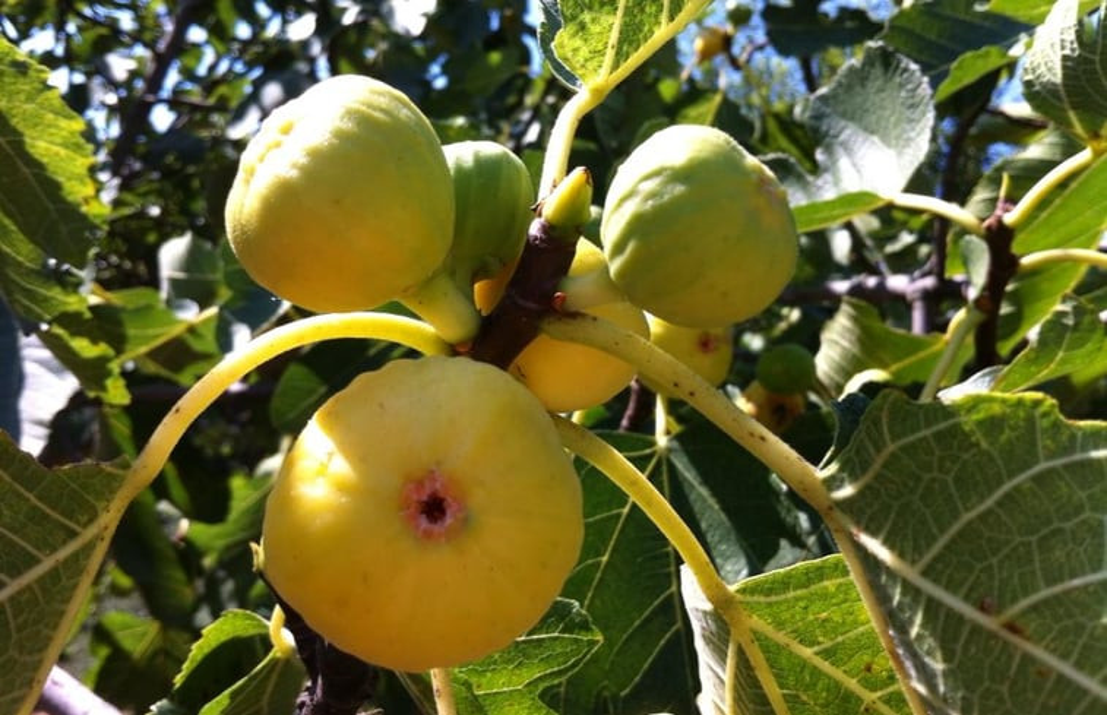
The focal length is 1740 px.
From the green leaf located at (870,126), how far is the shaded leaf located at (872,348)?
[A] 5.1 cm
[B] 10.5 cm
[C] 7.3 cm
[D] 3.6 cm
C
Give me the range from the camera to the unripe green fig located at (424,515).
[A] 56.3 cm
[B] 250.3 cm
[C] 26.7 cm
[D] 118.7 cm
C
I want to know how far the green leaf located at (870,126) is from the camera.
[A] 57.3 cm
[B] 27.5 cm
A
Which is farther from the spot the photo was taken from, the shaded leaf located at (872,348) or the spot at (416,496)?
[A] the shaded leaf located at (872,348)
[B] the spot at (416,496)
A
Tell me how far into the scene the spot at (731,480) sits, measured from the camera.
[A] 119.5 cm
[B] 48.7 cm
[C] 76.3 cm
B
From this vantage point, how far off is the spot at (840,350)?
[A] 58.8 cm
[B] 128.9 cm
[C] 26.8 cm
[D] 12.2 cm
A
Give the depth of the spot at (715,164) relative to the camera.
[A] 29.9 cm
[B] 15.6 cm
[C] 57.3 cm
A
